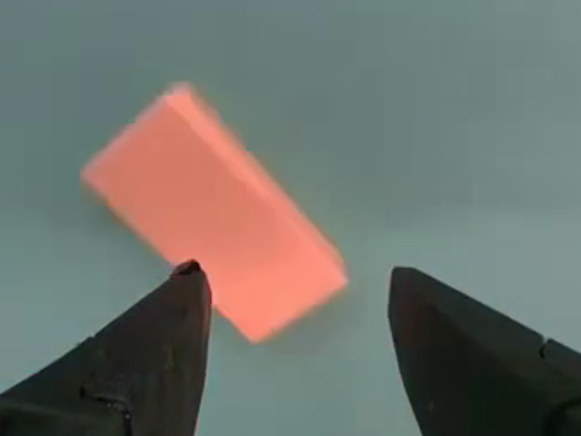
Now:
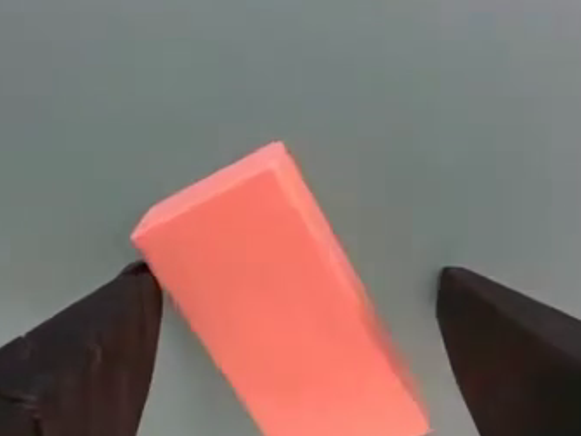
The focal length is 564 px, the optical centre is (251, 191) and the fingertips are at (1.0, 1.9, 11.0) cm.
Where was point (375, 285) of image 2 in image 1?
[287, 180]
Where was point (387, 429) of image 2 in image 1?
[309, 286]
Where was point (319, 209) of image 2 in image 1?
[228, 129]
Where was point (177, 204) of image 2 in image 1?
[112, 147]
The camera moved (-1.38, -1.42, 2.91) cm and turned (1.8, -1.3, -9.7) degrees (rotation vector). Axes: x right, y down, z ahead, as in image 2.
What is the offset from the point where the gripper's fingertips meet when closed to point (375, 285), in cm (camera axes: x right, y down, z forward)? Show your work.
In image 1: (287, 180)
Lens distortion: small
With the camera's turn undone = (287, 180) rotated by (-1.8, 1.3, 9.7) degrees = (300, 205)
Parallax in y = 205 − 285 = -80 px
Pixels from centre = 205 − 191 = 14 px
Depth = (focal length × move down − pixels from centre × move ahead) ÷ parallax = (564 × (-1.42) − 14 × 2.91) ÷ (-80) = (-800.88 − 40.74) ÷ (-80) = -841.62 ÷ (-80) = 10.5 cm
Right of the camera = (x − centre x) × depth ÷ focal length = (375 − 251) × 10.5 ÷ 564 = 2.3 cm
Down from the camera = (y − centre y) × depth ÷ focal length = (285 − 191) × 10.5 ÷ 564 = 1.8 cm
From the fingertips = (right, down, depth) − fingertips = (2.3, 1.8, 10.5) − (1.0, 1.9, 11.0) = (1.3, -0.1, -0.5) cm
Is that point where the fingertips would close? yes
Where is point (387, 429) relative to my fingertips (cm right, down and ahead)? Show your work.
In image 1: (309, 286)
Lens distortion: small
With the camera's turn undone = (309, 286) rotated by (-1.8, 1.3, 9.7) degrees = (304, 314)
Parallax in y = 314 − 429 = -115 px
Pixels from centre = 314 − 191 = 123 px
Depth = (focal length × move down − pixels from centre × move ahead) ÷ parallax = (564 × (-1.42) − 123 × 2.91) ÷ (-115) = (-800.88 − 357.93) ÷ (-115) = -1158.81 ÷ (-115) = 10.1 cm
Right of the camera = (x − centre x) × depth ÷ focal length = (387 − 251) × 10.1 ÷ 564 = 2.4 cm
Down from the camera = (y − centre y) × depth ÷ focal length = (429 − 191) × 10.1 ÷ 564 = 4.3 cm
From the fingertips = (right, down, depth) − fingertips = (2.4, 4.3, 10.1) − (1.0, 1.9, 11.0) = (1.4, 2.4, -0.9) cm
Is that point where the fingertips would close? no
